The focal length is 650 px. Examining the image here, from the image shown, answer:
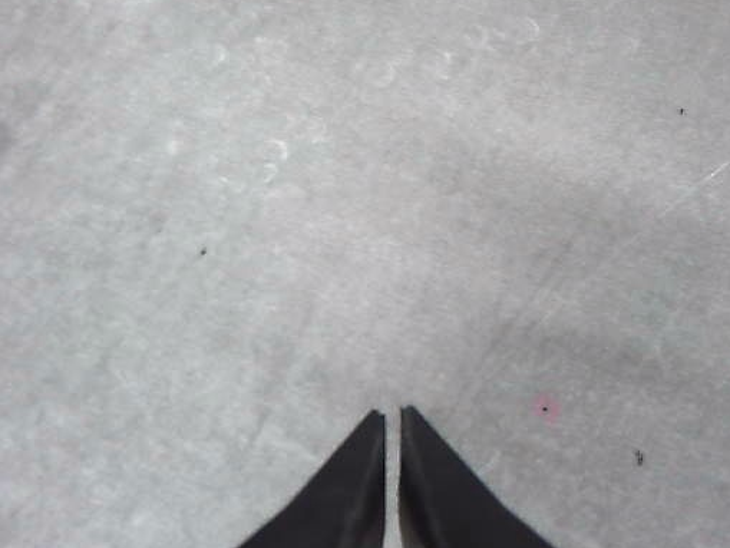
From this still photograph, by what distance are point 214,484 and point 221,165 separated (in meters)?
0.138

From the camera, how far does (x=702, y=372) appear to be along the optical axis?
0.798ft

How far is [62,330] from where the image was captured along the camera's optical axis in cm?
28.2

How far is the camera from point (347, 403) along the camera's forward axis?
0.840 feet

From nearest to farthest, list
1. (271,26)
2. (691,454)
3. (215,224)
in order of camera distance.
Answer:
(691,454)
(215,224)
(271,26)

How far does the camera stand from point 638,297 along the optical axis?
25.6 centimetres

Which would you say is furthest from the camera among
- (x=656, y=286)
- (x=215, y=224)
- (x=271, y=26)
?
(x=271, y=26)

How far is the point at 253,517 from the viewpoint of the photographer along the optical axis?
0.247 m

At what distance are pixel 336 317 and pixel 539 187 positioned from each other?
10.4 centimetres

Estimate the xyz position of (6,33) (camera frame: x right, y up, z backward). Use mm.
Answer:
(-183, 123, -340)

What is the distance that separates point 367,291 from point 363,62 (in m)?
0.114

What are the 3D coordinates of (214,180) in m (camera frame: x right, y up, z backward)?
(-0.068, 0.043, -0.297)

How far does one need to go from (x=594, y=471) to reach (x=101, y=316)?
0.209 m

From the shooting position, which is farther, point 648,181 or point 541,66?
point 541,66

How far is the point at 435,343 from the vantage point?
0.853ft

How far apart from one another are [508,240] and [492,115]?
0.200 ft

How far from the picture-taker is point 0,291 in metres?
0.291

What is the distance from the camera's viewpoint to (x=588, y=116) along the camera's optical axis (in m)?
0.285

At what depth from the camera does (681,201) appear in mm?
266

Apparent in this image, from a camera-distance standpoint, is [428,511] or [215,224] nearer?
[428,511]

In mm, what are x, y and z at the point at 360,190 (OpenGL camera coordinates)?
(-2, 37, -287)

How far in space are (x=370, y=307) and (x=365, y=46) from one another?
130 mm

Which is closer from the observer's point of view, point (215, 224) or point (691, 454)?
point (691, 454)
